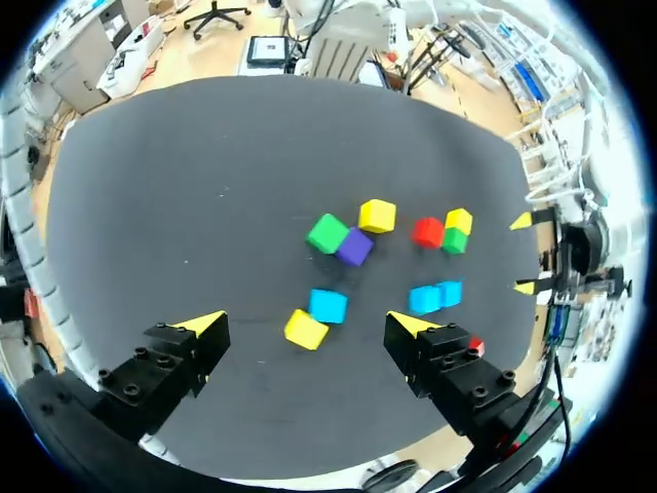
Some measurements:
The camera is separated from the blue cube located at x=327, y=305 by 0.212 m.
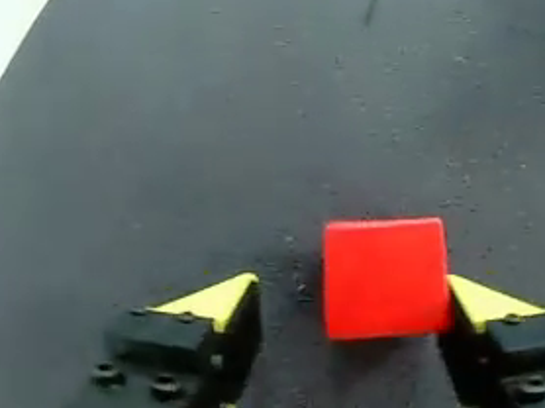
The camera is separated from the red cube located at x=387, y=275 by 0.100 m.
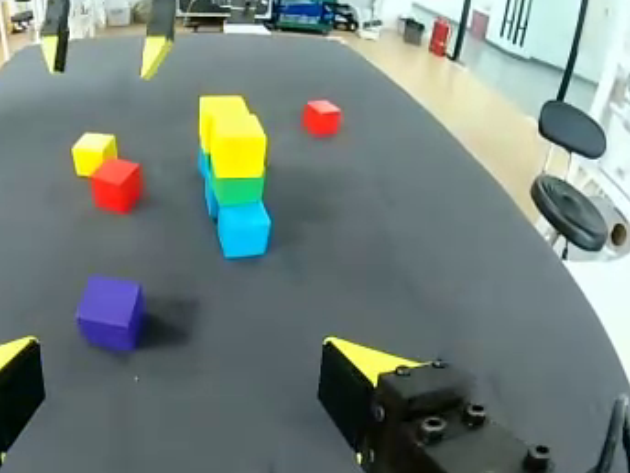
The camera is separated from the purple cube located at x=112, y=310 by 0.180 m.
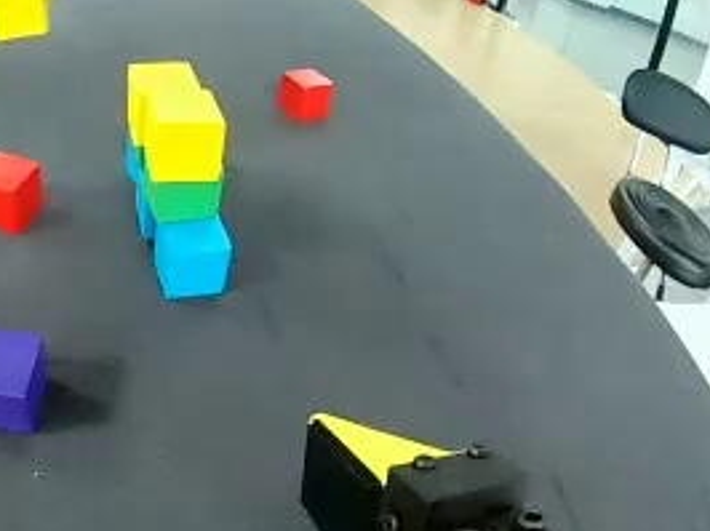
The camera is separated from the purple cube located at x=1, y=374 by 0.169 m.
